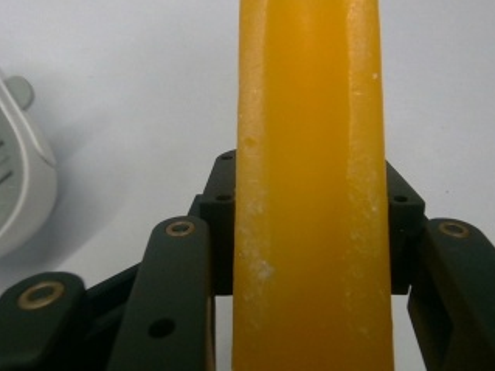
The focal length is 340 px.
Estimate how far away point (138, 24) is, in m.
0.234
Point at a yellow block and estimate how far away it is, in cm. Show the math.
Position in the image: (311, 301)
Endpoints: (238, 184), (384, 184)
Span in the image = 384 - 238 = 146 px
True span ~ 3.2 cm
Depth = focal length * true span / span in the image = 340 * 3.2 / 146 = 7.5 cm
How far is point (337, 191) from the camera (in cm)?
7.2
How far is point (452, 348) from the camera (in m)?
0.061
